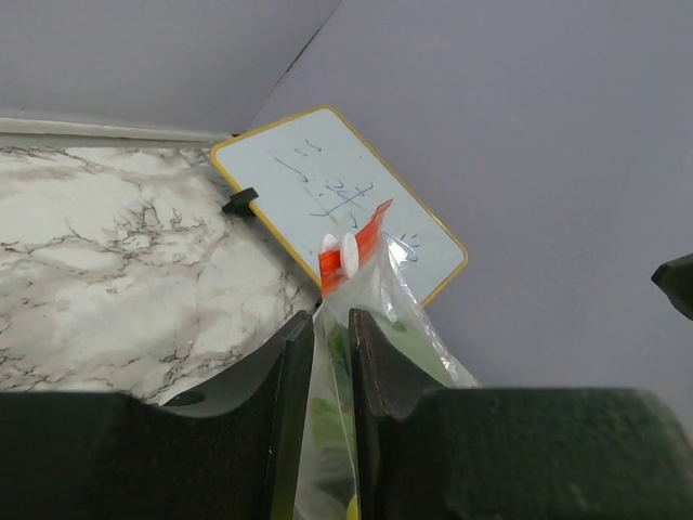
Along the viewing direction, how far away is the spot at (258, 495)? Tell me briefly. The camera depth at the spot at (258, 495) is 6.8 cm.
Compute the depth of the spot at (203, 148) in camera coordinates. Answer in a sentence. The distance between the lens and the spot at (203, 148) is 55.1 cm.
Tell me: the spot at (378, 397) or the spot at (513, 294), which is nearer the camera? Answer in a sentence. In this photo, of the spot at (378, 397) and the spot at (513, 294), the one closer to the camera is the spot at (378, 397).
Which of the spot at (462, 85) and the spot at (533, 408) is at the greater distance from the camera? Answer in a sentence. Of the spot at (462, 85) and the spot at (533, 408), the more remote from the camera is the spot at (462, 85).
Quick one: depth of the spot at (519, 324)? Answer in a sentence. Seen from the camera, the spot at (519, 324) lies at a depth of 68.7 cm.
